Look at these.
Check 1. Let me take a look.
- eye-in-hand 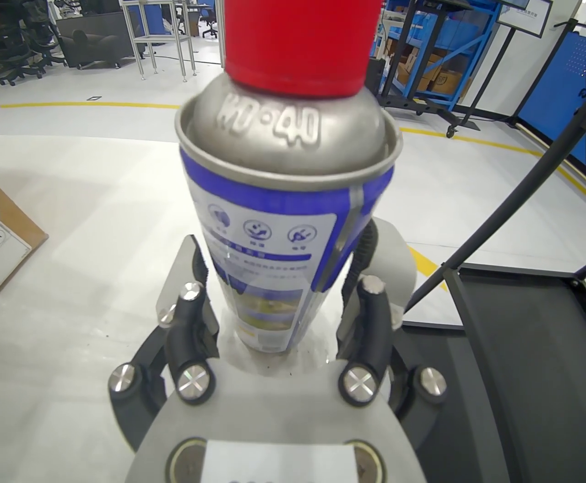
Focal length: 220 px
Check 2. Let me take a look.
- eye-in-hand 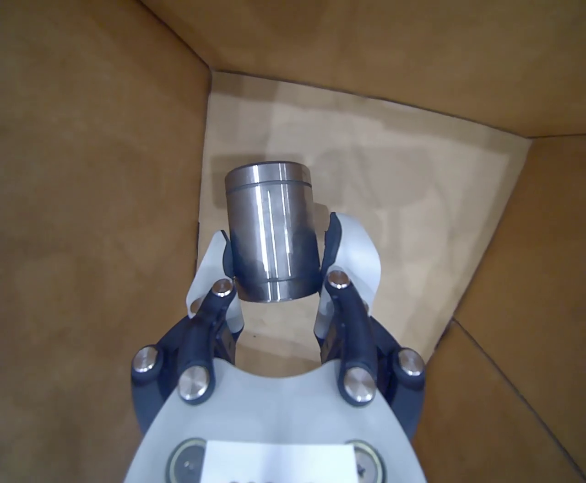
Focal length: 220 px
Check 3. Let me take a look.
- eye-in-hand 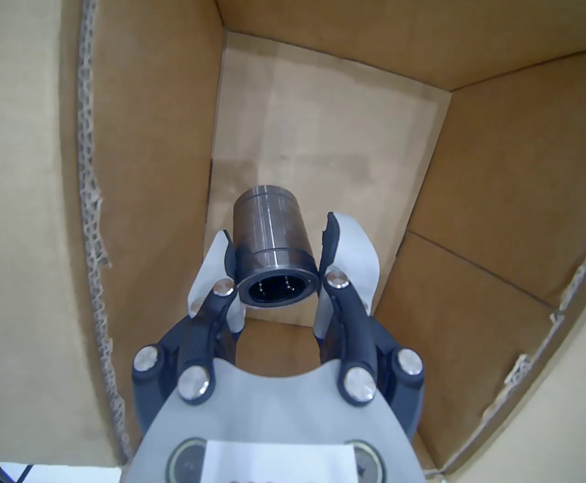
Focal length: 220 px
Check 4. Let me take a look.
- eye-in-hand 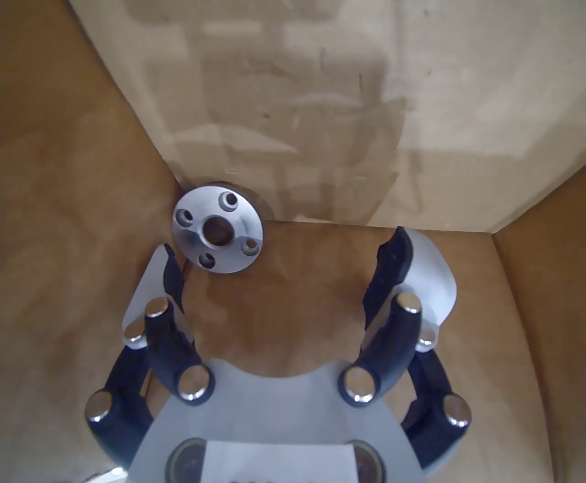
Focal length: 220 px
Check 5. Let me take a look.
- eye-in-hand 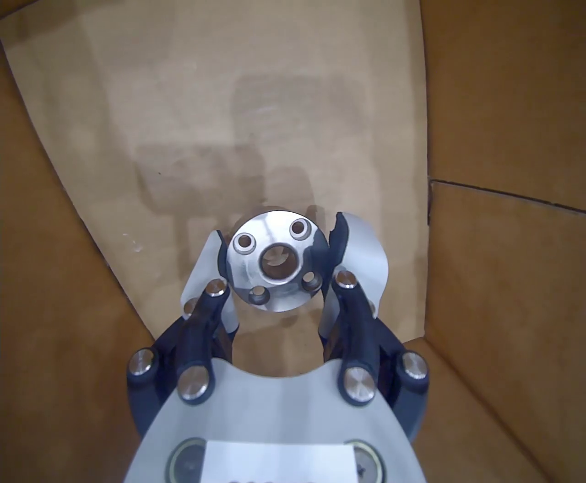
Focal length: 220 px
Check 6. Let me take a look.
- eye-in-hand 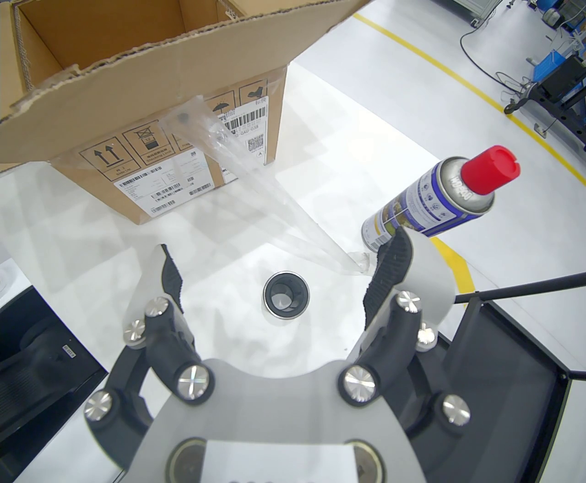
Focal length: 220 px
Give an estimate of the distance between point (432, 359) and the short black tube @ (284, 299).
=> Around 9.5 inches
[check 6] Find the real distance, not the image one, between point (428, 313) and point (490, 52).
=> Around 129.9 inches
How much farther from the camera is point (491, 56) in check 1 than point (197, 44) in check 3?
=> 79.9 inches
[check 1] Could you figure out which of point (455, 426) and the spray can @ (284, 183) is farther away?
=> Point (455, 426)
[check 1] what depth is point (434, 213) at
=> Around 49.2 inches
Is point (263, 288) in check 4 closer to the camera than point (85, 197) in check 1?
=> Yes
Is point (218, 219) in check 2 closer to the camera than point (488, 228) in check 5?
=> No
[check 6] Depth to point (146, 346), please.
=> Around 2.8 inches
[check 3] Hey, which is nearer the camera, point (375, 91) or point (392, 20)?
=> Point (392, 20)
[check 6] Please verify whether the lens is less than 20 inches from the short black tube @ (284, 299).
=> Yes
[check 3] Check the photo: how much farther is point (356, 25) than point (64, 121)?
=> Around 3.1 inches
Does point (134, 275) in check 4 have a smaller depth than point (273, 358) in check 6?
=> Yes
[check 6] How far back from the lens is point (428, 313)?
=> Around 3.0 inches
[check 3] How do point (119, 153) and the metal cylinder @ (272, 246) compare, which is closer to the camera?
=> Point (119, 153)
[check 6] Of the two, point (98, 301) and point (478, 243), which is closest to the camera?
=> Point (98, 301)
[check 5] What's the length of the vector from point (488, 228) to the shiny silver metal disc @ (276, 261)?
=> Around 4.5 inches
